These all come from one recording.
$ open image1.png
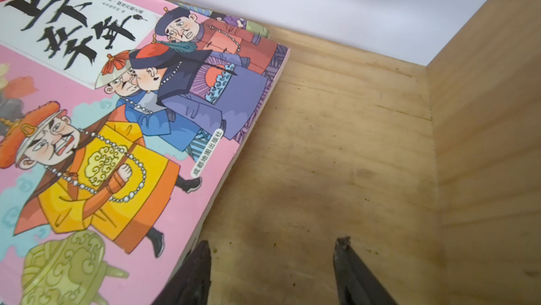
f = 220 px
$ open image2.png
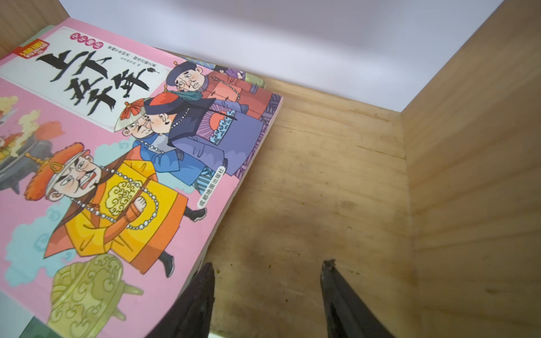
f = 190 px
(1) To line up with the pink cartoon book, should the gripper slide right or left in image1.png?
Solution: left
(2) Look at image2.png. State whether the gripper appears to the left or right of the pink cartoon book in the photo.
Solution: right
